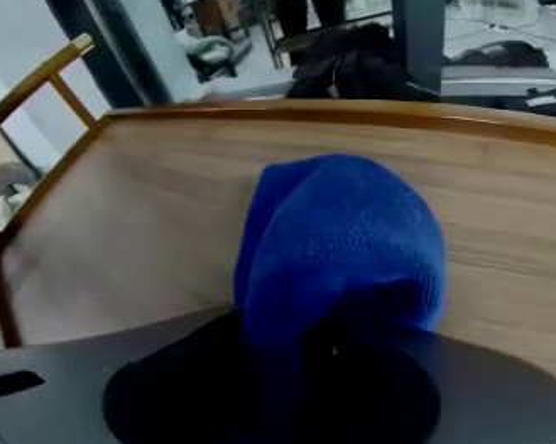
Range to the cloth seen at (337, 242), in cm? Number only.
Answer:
8.4
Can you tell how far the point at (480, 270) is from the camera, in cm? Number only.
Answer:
9.6
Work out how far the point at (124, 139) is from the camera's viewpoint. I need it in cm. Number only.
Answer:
29.5
